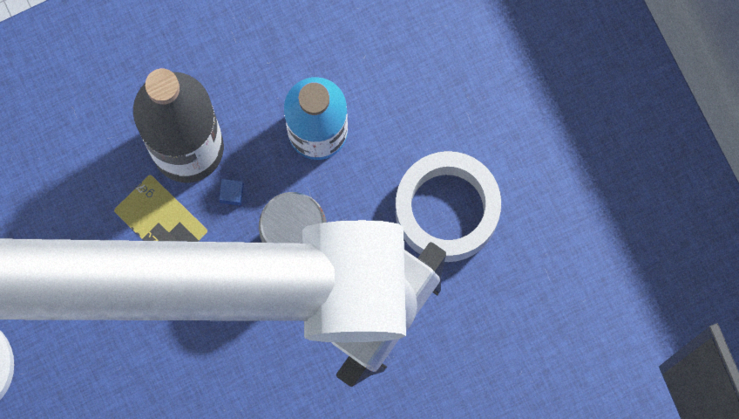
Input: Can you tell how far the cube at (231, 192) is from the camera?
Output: 2.39 metres
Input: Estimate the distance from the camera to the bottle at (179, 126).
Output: 2.20 metres
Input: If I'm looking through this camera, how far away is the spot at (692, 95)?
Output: 2.43 metres
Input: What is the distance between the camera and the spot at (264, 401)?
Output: 2.38 metres
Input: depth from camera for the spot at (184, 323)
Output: 2.39 metres
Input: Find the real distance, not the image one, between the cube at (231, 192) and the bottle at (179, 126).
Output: 0.20 metres
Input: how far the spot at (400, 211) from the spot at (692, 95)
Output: 0.34 metres
